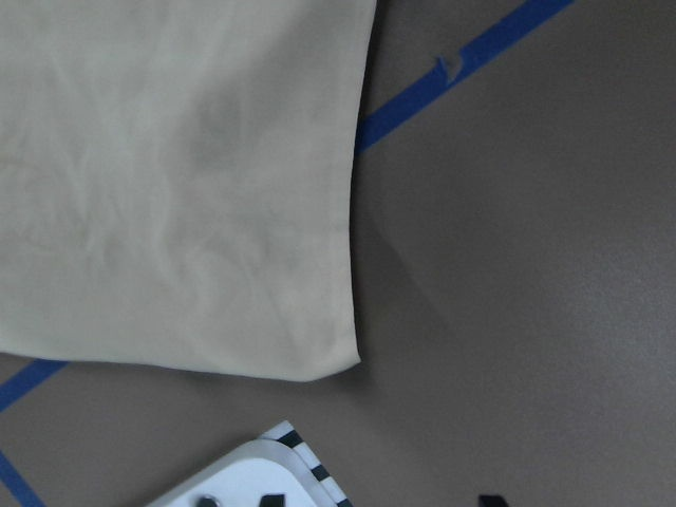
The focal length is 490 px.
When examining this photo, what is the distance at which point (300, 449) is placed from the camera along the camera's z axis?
212 millimetres

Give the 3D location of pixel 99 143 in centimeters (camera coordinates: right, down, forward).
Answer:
(-9.7, -4.4, 19.7)

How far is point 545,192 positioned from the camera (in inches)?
7.50

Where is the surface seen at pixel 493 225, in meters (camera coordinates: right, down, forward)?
(0.061, -0.010, 0.194)

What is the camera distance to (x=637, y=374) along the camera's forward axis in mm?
196

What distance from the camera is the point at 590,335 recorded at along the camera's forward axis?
0.196m

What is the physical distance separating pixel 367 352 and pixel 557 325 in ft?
0.254

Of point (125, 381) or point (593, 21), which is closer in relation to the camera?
point (593, 21)

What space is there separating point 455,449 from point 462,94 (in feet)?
0.479

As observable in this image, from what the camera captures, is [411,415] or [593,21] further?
[411,415]

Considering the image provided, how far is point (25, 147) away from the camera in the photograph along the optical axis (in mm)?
201

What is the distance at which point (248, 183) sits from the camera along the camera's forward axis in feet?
0.638

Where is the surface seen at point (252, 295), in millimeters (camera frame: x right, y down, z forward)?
(-35, 18, 200)

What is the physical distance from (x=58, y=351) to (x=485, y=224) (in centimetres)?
18.7

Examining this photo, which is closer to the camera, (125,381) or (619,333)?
(619,333)

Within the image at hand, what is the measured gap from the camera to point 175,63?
19.0 cm

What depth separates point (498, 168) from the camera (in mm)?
190

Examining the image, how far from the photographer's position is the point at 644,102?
0.182 m

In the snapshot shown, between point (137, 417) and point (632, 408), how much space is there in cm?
21.0

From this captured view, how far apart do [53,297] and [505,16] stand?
21.4 centimetres
